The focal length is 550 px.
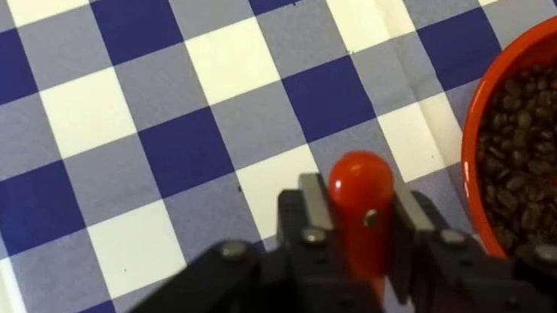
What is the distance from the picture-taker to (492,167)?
0.975 feet

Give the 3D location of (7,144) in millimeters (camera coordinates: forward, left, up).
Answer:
(295, 150, 6)

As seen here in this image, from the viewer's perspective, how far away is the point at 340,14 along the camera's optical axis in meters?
0.33

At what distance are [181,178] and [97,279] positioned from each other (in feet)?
0.23

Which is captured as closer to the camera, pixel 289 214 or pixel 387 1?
pixel 289 214

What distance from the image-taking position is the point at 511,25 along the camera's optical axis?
34.0 centimetres

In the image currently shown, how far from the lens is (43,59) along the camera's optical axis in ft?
0.99

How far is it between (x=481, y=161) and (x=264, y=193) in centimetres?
11.7

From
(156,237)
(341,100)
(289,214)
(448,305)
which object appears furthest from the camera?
(341,100)

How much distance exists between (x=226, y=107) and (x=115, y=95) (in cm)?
6.3

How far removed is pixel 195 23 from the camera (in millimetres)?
316

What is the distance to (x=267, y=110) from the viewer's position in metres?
0.32

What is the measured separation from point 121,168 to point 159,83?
0.174ft

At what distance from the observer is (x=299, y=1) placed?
0.33 meters

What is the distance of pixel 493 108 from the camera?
30.7 centimetres

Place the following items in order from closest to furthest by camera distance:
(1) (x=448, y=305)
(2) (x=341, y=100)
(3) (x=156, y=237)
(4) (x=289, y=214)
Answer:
(1) (x=448, y=305), (4) (x=289, y=214), (3) (x=156, y=237), (2) (x=341, y=100)

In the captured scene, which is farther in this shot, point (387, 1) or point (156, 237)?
point (387, 1)

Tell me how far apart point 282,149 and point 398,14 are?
10.8 centimetres

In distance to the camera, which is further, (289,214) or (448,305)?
(289,214)

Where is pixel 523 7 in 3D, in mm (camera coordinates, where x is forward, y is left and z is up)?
(343, -148, 91)

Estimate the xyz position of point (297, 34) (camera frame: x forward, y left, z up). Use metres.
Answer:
(0.323, -0.011, 0.072)

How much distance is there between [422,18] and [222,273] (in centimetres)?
26.4

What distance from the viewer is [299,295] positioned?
0.11 m
